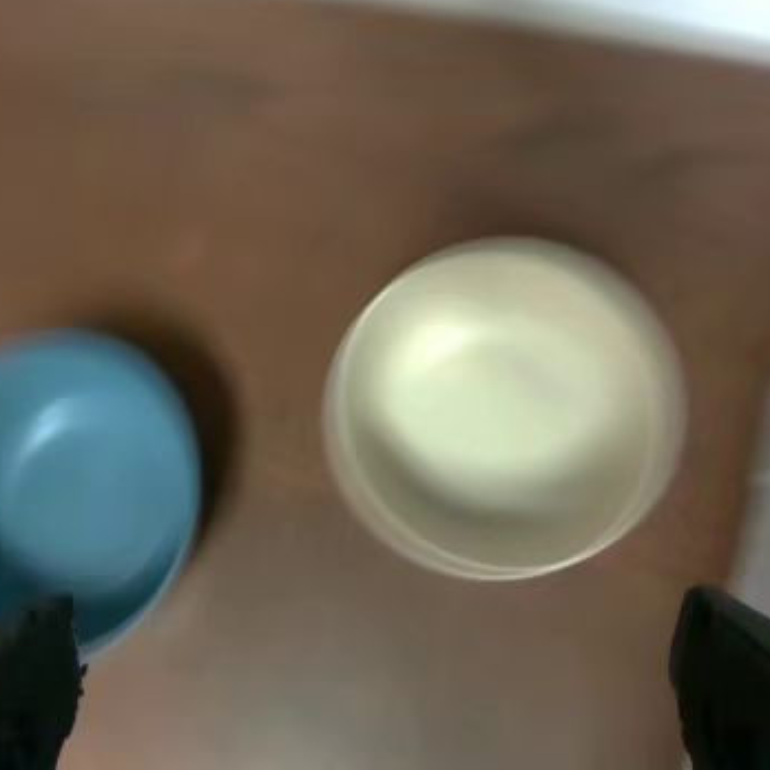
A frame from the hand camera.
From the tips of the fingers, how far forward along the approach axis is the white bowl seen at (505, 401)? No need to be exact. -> About 30 centimetres.
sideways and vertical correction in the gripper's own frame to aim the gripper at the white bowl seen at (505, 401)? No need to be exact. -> You'd move 9 centimetres to the right and 13 centimetres down.
